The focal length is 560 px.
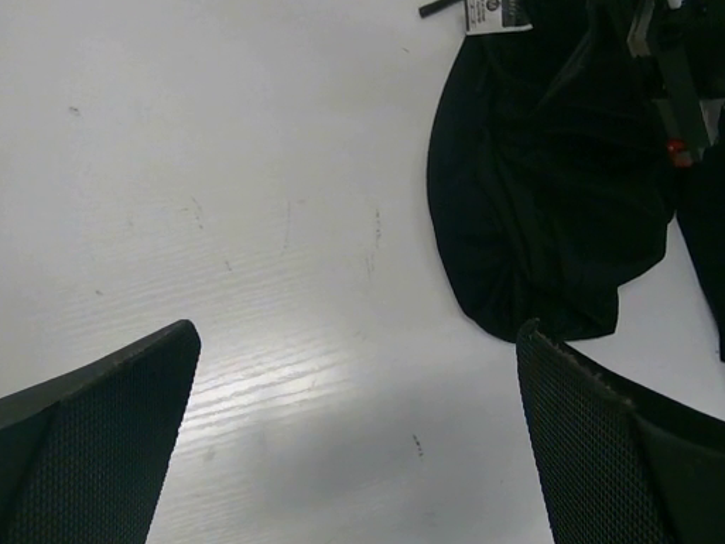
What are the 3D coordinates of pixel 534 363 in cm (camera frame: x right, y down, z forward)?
(4.0, 2.1, 12.9)

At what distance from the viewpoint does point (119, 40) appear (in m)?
0.35

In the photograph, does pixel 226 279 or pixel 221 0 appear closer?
pixel 226 279

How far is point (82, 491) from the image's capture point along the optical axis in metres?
0.09

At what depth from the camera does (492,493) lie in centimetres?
30.5

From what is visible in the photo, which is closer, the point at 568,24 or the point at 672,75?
the point at 672,75

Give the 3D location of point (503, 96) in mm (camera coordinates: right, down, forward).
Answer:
(89, -111, 347)

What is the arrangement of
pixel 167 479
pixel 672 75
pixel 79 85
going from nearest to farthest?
pixel 672 75 < pixel 167 479 < pixel 79 85

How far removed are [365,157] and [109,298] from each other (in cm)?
17.2

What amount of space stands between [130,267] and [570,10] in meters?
0.32

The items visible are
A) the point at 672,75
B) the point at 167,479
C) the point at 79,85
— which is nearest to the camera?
the point at 672,75

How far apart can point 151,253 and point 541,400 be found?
258 millimetres

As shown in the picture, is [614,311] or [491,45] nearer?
[614,311]

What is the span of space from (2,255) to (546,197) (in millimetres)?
310

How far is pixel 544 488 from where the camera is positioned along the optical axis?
12.1cm

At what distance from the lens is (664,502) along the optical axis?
71 millimetres

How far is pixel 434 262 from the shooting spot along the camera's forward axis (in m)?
0.34

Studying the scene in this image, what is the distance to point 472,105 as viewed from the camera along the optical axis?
35.0 cm

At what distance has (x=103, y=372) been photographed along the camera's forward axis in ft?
0.35

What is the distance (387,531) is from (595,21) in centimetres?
26.5

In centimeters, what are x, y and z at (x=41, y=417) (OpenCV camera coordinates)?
(-4.9, 2.2, 8.5)

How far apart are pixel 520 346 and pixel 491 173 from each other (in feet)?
0.68

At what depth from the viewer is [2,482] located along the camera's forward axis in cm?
7.4
